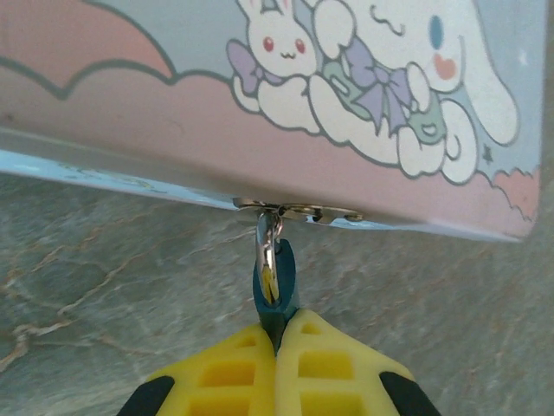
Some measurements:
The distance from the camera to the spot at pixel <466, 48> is 3.4 inches.
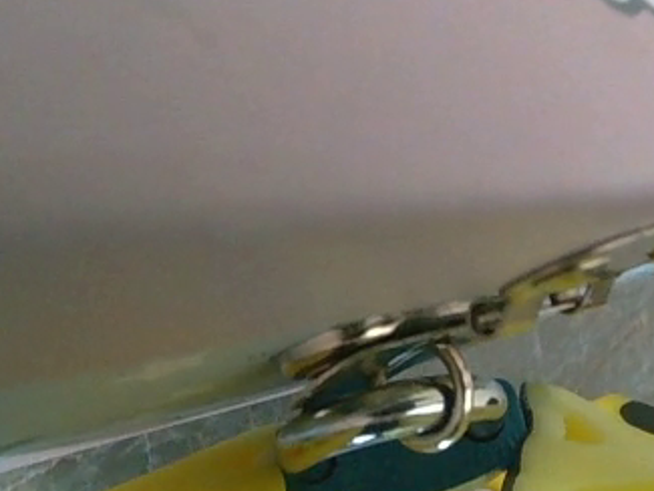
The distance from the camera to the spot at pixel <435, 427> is 2.9 inches.
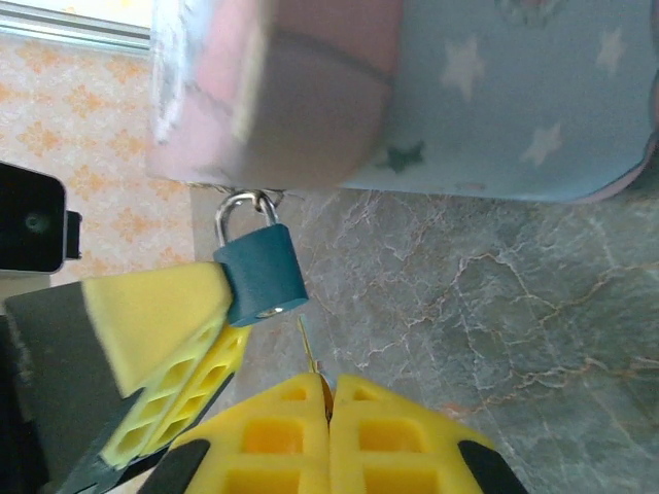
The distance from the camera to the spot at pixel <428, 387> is 5.6 inches.
